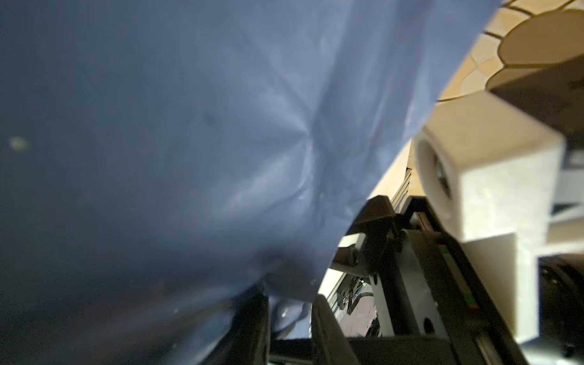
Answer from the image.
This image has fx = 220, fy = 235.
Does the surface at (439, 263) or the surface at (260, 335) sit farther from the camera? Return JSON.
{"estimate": "surface at (439, 263)"}
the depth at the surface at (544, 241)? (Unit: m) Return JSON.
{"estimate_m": 0.062}
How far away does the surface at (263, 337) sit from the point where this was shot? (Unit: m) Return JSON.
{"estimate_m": 0.082}
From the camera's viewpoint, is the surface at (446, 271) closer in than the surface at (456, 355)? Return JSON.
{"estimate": false}
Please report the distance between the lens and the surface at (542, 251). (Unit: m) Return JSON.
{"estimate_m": 0.065}
